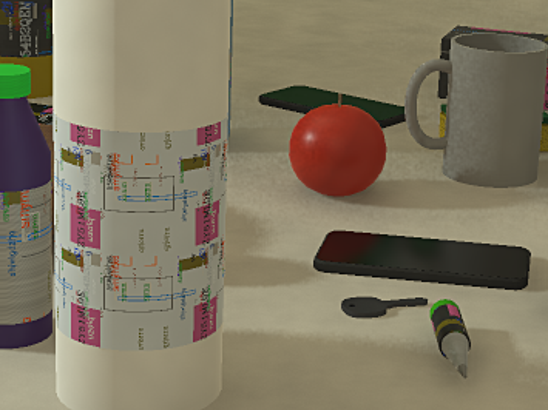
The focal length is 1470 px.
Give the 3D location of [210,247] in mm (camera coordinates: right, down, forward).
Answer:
(-32, 22, 767)

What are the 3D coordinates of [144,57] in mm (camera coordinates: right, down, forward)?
(-62, -71, 716)

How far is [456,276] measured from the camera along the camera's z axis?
973mm

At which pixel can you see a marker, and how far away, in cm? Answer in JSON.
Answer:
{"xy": [451, 333], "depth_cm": 85.2}

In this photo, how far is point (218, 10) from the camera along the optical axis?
0.731 m

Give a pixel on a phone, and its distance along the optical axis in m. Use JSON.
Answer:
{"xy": [317, 96], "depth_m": 1.440}

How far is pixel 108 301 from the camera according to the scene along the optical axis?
2.478 ft

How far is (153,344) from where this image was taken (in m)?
0.762

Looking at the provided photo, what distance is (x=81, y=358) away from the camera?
773mm

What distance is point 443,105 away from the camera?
132.1 cm

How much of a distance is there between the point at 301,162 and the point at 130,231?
0.403 metres

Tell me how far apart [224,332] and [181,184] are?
174mm

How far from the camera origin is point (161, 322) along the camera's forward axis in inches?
29.90

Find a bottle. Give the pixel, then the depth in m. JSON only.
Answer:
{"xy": [141, 133], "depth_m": 0.727}

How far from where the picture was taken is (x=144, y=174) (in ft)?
2.406
